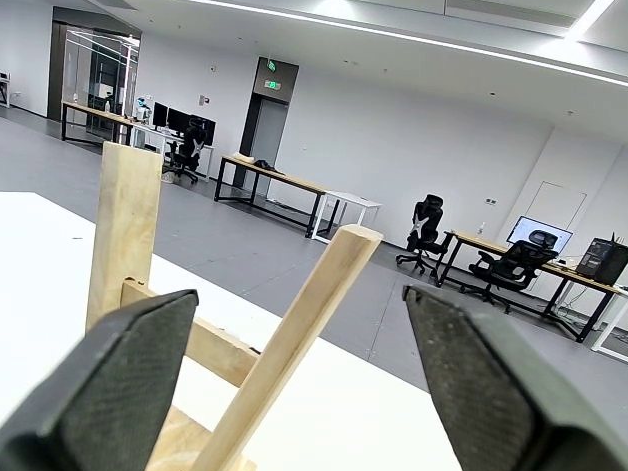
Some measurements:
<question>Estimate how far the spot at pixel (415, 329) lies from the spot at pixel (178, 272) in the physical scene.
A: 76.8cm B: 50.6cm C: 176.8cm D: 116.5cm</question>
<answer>B</answer>
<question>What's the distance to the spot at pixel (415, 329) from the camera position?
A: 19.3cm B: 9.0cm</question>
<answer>B</answer>
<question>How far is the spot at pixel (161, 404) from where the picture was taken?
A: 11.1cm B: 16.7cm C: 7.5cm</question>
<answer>C</answer>
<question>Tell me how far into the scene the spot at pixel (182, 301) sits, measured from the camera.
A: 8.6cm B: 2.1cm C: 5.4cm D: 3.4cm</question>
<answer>A</answer>
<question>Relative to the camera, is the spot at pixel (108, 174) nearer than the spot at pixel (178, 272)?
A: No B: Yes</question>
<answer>B</answer>
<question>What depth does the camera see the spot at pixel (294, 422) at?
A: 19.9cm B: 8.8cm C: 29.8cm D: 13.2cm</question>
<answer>C</answer>
